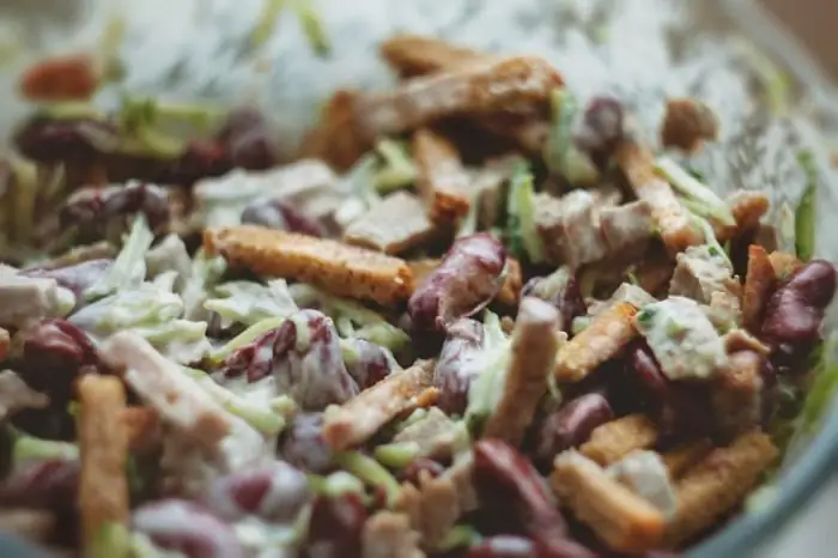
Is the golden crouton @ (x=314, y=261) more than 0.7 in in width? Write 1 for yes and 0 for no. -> 0
